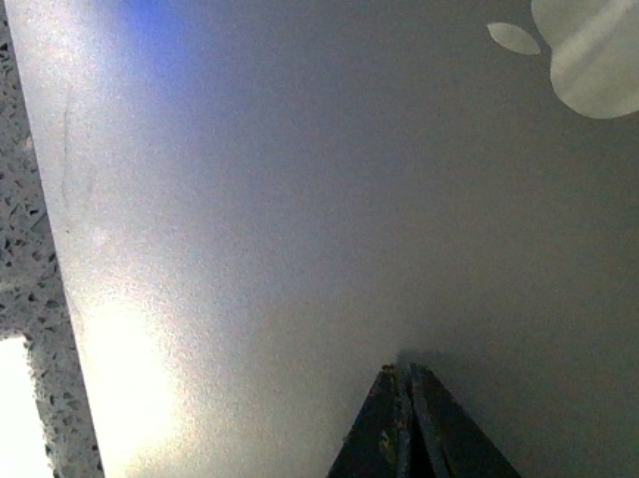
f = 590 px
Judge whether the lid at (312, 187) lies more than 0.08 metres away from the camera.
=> Yep.
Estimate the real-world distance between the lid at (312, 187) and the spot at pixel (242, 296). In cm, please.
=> 2.3 centimetres.
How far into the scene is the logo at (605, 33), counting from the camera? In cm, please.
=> 10.8 centimetres.
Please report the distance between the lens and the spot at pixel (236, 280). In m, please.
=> 0.105 metres.
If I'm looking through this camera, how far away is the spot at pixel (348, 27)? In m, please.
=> 0.109 metres.
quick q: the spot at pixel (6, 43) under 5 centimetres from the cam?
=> Nope.
